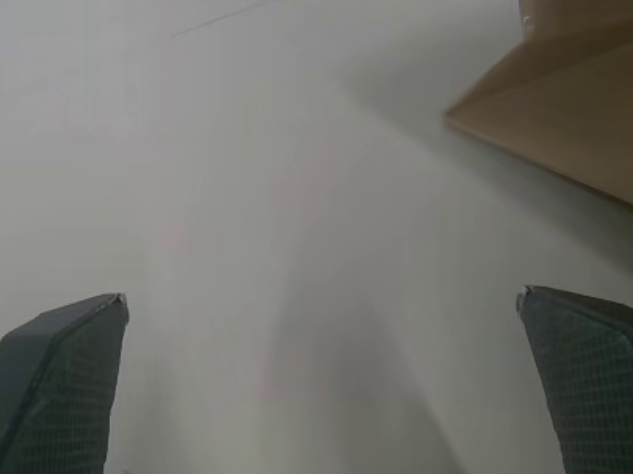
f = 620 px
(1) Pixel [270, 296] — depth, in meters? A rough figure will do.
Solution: 0.15 m
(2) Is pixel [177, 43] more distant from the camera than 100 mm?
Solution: yes
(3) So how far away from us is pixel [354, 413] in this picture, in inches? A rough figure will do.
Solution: 5 in
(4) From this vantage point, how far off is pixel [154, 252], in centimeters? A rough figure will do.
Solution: 17 cm
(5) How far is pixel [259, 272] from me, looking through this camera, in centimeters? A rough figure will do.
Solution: 16 cm
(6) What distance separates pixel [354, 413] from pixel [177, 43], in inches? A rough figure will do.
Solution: 7 in
